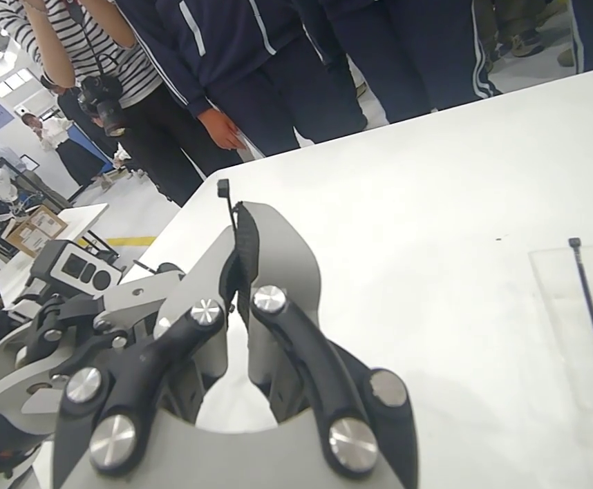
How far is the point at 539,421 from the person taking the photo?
19.1cm

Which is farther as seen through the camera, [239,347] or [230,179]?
[230,179]

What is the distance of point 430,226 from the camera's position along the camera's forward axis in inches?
12.12

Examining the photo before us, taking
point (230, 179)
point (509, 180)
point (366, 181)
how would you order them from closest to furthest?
point (509, 180), point (366, 181), point (230, 179)

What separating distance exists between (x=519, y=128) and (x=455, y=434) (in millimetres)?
294

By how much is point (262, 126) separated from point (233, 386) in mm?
756

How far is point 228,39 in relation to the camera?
0.716 m

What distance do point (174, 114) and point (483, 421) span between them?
1.152 meters

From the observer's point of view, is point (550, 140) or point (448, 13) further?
point (448, 13)

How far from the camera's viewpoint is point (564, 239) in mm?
245

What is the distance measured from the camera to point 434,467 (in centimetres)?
19.8

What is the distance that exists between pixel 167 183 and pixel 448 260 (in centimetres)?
111.5

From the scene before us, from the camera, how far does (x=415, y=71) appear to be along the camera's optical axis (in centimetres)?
77.0

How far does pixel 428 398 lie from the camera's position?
0.220 meters

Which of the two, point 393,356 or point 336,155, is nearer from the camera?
point 393,356

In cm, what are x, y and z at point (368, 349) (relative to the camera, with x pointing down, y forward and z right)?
(8.2, 26.0, 5.5)

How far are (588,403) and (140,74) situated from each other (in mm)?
1191

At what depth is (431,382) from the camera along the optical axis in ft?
0.742

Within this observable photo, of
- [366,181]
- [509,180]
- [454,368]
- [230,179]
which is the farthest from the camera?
[230,179]

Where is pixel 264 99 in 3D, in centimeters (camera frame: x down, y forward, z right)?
(-40.9, 83.2, -9.4)

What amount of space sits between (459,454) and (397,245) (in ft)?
0.544

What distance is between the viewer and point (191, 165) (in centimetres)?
118.9

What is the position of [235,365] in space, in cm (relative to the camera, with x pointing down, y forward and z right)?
(11.9, 31.1, -6.3)
